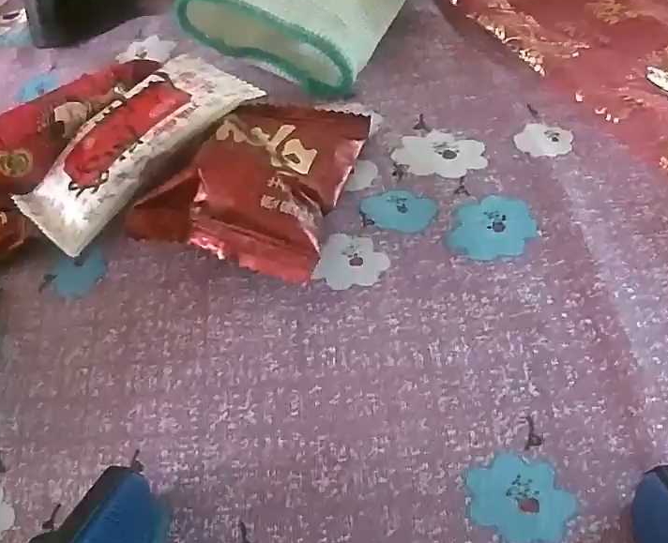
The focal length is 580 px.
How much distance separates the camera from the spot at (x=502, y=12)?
21.0 centimeters
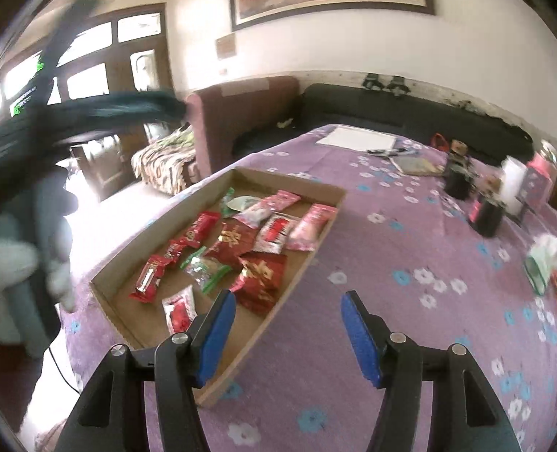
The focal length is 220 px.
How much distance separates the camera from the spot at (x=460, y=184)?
31.3 centimeters
